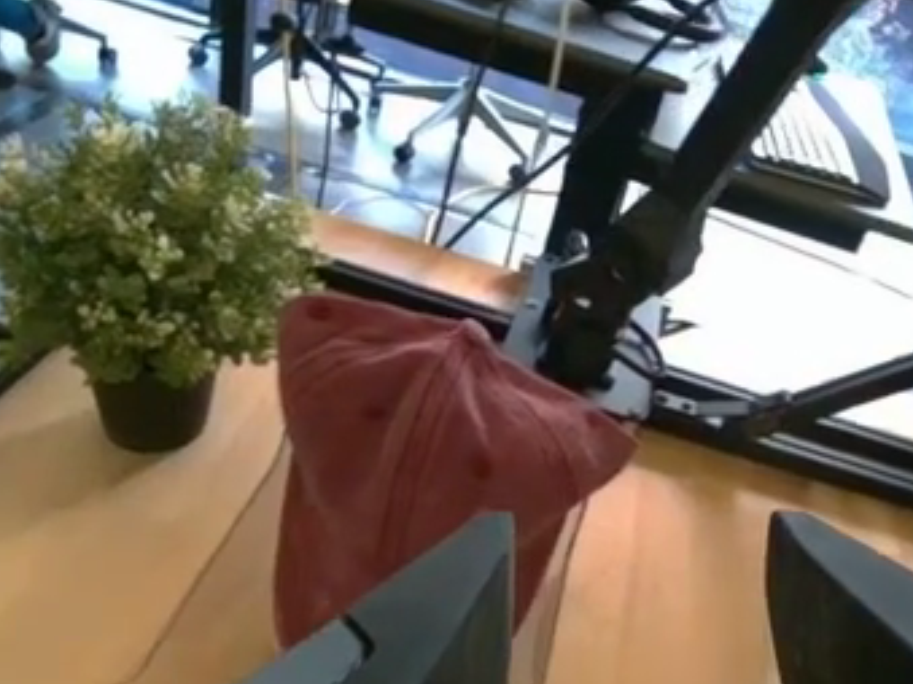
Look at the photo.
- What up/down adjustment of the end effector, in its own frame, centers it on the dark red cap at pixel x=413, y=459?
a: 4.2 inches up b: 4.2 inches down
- b
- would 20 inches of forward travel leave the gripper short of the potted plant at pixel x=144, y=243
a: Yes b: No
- b
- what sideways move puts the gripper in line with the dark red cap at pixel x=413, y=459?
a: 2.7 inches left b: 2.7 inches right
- a
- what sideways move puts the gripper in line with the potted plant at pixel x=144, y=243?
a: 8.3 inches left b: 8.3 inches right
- a
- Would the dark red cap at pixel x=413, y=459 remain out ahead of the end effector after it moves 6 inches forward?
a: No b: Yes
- b
